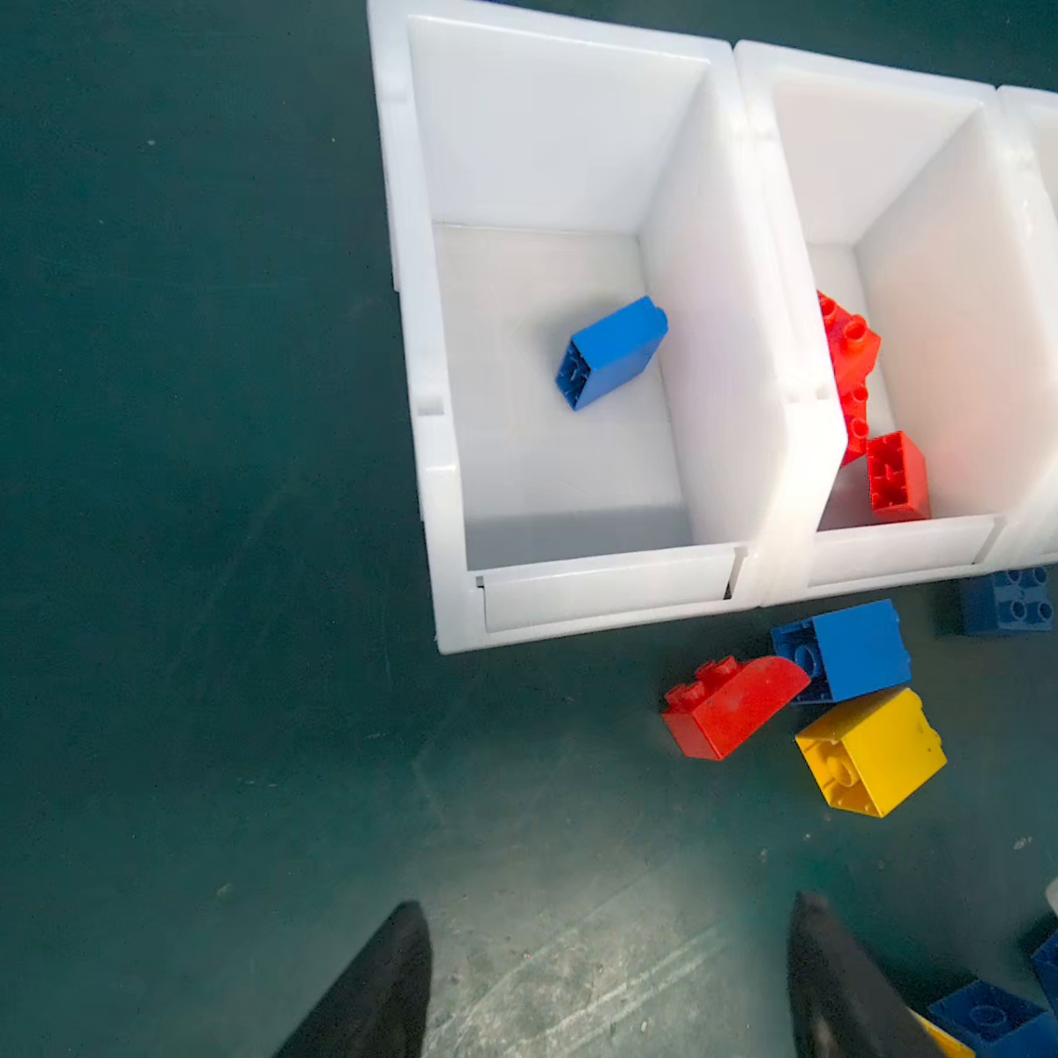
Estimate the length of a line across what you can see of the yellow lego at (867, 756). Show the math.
Actual size: about 4.9 cm
Edge pixels: (817, 783), (929, 725)
Size in pixels = sqrt((929 - 817)^2 + (783 - 725)^2) = 126 px
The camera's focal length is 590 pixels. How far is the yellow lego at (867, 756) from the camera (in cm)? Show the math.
Depth = focal length * actual size / size in pixels = 590 * 4.9 / 126 = 22.9 cm
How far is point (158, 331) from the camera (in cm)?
21.1
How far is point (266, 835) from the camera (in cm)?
19.3
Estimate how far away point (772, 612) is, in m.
0.26
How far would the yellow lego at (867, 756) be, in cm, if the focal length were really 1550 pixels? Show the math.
Depth = focal length * actual size / size in pixels = 1550 * 4.9 / 126 = 60.3 cm
